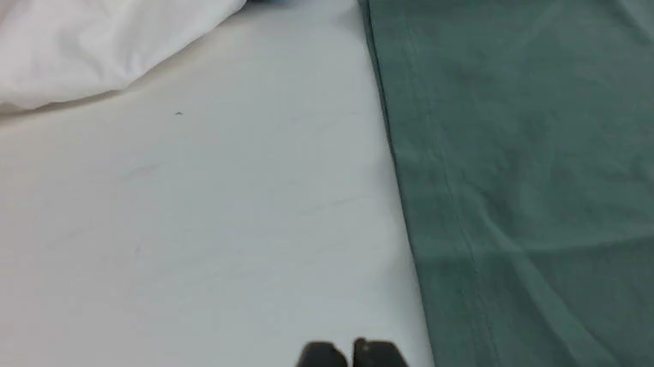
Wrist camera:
Is distance camera to the point at (237, 214) smaller than 20 inches? True or false?
True.
Tell me the distance between the camera and the point at (57, 117). Tell me briefly.
About 16.5 inches from the camera.
The point at (393, 73) or the point at (341, 346): which one is nearer the camera? Tell me briefly.
The point at (341, 346).
Seen from the camera, which is farther off, the point at (591, 157) or the point at (369, 9)? Tell me briefly.
The point at (369, 9), I'd say.
What's the depth of the point at (370, 74) in this frame? Tell me briefly.
About 16.4 inches from the camera.
